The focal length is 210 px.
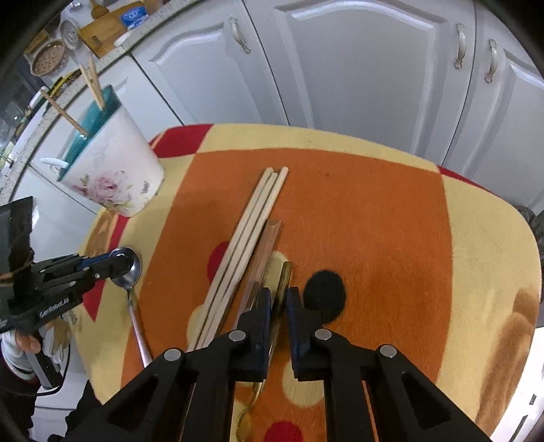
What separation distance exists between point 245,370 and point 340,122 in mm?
557

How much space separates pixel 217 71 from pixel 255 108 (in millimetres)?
163

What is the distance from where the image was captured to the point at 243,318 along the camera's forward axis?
9.5 cm

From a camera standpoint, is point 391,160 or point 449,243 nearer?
point 449,243

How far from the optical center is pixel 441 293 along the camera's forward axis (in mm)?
103

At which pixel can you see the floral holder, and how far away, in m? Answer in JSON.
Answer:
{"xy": [112, 170], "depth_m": 0.160}

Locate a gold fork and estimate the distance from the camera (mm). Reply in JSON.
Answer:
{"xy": [282, 282], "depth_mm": 136}

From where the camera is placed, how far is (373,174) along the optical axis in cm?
15.0

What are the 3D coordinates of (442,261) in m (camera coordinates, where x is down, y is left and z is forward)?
(0.014, -0.116, 0.110)

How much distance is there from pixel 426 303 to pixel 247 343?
0.366 feet

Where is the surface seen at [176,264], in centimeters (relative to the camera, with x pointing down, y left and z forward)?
(2.0, 8.6, 17.2)

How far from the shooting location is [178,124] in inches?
26.53

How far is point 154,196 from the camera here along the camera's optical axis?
225 millimetres

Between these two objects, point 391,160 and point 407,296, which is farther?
point 391,160

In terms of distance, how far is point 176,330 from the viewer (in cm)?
14.6

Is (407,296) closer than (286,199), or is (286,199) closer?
(407,296)

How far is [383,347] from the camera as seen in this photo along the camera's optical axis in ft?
0.22

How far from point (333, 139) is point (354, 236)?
101mm

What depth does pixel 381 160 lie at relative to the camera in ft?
0.50
